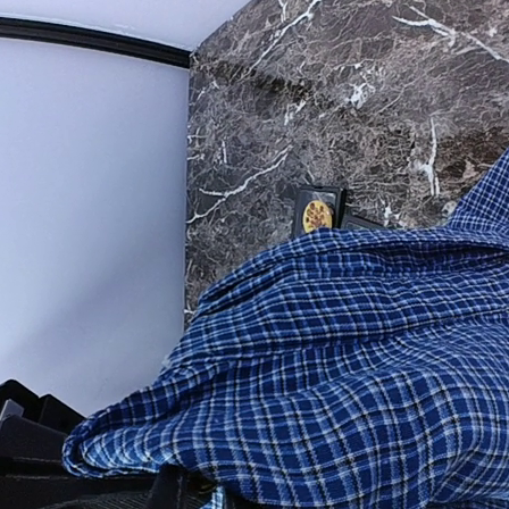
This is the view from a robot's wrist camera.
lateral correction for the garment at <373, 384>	right
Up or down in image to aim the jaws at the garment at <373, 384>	up
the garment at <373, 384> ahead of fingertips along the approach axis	0.7 cm
